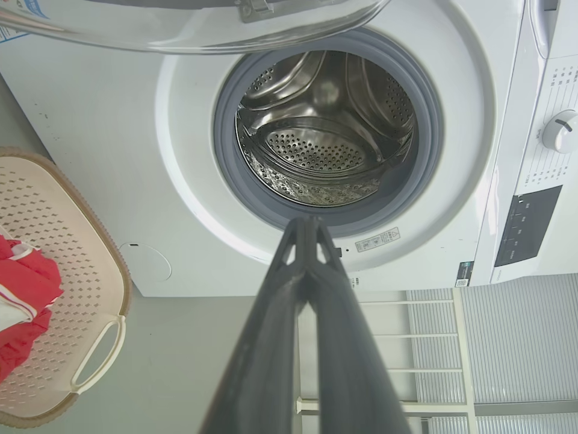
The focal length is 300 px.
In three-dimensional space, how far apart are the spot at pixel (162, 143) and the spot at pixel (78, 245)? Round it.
21cm
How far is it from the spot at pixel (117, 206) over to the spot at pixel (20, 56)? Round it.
26cm
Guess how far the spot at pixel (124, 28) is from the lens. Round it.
38cm
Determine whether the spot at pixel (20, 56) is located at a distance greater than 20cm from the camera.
yep
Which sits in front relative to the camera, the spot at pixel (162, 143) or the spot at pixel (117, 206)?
the spot at pixel (162, 143)
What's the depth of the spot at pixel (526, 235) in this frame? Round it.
49cm
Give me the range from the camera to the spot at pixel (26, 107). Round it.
47cm
